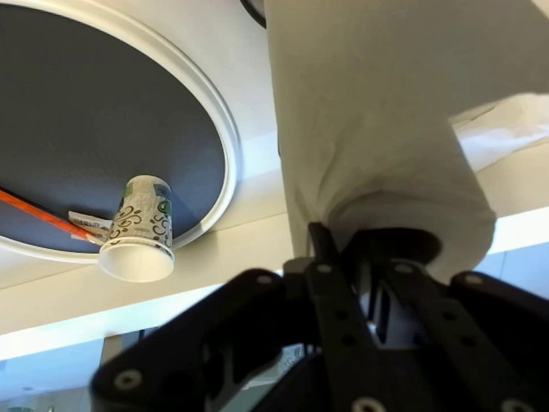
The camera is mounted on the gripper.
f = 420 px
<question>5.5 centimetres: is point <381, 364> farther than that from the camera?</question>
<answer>Yes</answer>
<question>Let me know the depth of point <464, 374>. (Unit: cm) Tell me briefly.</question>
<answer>Point <464, 374> sits 7.8 centimetres from the camera.</answer>
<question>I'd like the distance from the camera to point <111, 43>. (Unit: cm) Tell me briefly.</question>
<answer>The estimated depth of point <111, 43> from the camera is 41.1 centimetres.</answer>
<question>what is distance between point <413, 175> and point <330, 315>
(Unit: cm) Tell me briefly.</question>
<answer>Between point <413, 175> and point <330, 315>, the distance is 6.8 centimetres.</answer>
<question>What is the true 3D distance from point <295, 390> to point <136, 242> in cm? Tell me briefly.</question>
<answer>Taking depth into account, point <295, 390> and point <136, 242> are 43.3 centimetres apart.</answer>
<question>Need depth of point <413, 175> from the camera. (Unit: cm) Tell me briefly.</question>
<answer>Measured from the camera, point <413, 175> is 14.4 centimetres away.</answer>
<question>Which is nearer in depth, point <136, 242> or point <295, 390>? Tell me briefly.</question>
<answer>Of point <136, 242> and point <295, 390>, nearest the camera position is point <295, 390>.</answer>
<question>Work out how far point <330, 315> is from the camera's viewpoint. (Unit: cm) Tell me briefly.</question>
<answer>Point <330, 315> is at a depth of 9.8 centimetres.</answer>
